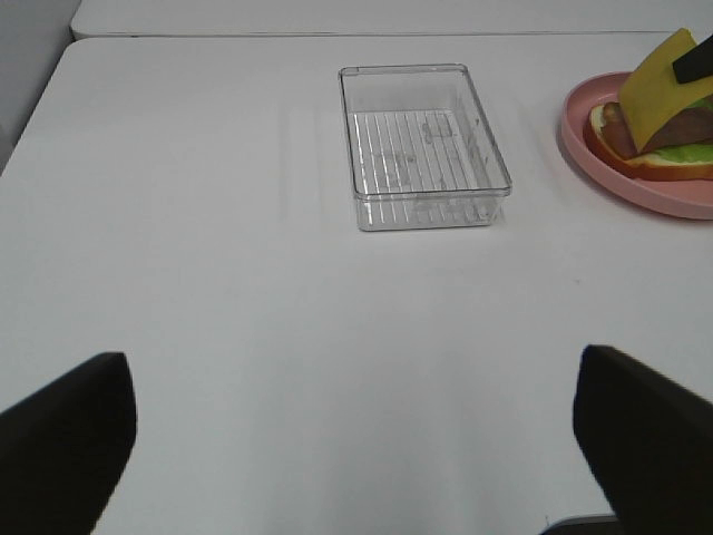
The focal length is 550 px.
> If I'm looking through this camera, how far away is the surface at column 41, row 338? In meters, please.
About 0.406 meters from the camera.
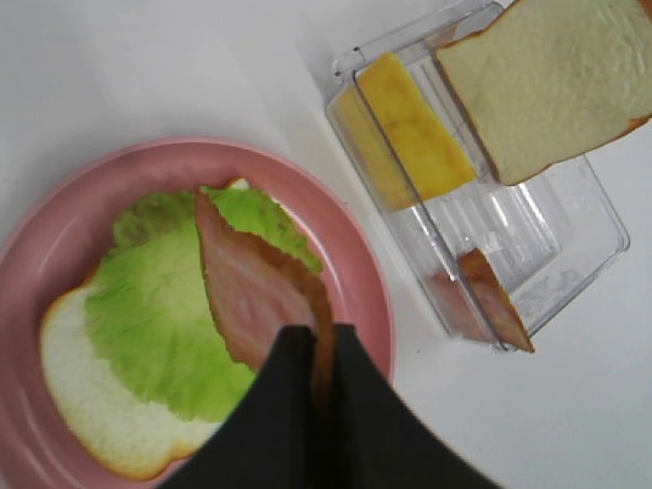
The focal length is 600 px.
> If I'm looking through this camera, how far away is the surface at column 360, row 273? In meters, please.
About 0.353 meters from the camera.
